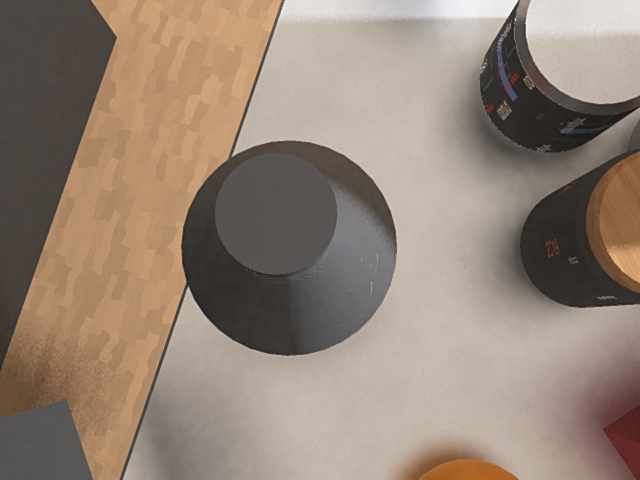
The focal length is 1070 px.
Point (534, 172) is more remote from the camera than point (594, 93) by 4.3 inches.
Point (66, 17) is more remote from the camera than point (421, 191) by 22.5 inches.
Point (75, 412) is more remote from the camera than point (316, 182) by 41.6 inches.
Point (634, 209) is more remote from the camera than the bottle located at (286, 239) by 6.1 inches.
distance from point (66, 17) to the bottle located at (286, 239) is roughly 37.1 inches
